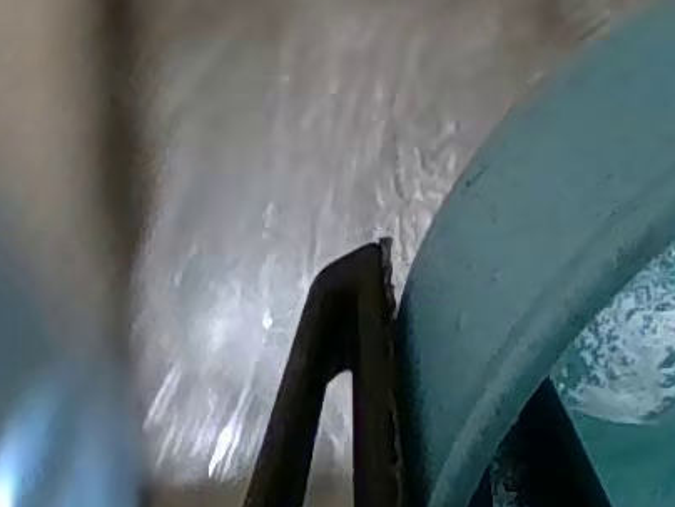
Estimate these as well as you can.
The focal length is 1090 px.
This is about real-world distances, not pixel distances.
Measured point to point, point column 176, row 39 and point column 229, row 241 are 9 cm apart.
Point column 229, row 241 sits 50 cm from the camera.
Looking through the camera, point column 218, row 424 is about 50 cm away.
